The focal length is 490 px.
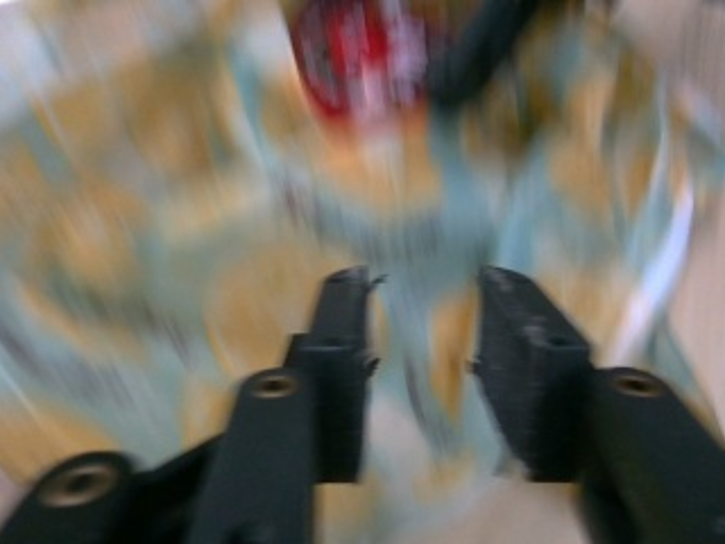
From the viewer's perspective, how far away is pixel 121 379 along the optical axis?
0.528ft

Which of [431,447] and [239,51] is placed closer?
[431,447]

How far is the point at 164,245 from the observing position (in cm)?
17.7

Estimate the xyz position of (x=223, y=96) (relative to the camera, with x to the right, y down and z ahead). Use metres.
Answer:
(-0.053, -0.067, 0.191)

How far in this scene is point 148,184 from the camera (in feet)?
0.62

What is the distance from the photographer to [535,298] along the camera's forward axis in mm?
87

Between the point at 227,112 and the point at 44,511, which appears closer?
the point at 44,511

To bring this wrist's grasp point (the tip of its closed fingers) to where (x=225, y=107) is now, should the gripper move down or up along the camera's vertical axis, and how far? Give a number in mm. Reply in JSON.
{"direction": "up", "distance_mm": 70}

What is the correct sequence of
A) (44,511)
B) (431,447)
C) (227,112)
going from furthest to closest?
(227,112) > (431,447) > (44,511)

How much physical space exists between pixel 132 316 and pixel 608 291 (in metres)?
0.17

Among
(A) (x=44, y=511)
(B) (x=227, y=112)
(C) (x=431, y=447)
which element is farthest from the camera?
(B) (x=227, y=112)

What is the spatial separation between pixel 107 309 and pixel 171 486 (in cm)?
12.2

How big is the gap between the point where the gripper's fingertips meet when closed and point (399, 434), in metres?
0.06

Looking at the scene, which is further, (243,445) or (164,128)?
(164,128)

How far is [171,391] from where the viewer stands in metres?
0.16

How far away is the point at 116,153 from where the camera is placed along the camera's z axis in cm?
19.2

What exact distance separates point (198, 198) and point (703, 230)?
0.22 metres

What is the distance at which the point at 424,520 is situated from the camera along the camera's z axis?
149mm

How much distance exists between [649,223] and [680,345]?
0.05 meters

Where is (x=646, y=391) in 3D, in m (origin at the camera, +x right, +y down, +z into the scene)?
(0.039, 0.016, 0.066)

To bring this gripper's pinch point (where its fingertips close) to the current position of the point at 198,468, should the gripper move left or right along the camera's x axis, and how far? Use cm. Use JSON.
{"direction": "left", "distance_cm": 3.7}

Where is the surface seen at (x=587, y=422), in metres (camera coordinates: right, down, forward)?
(0.032, 0.022, 0.069)

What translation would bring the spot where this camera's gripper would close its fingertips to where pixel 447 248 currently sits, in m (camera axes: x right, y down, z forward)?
(0.016, -0.016, 0.063)

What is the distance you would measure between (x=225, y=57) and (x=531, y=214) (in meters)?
0.13

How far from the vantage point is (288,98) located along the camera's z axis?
0.609ft

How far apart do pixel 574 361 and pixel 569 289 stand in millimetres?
114

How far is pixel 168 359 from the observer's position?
164 mm
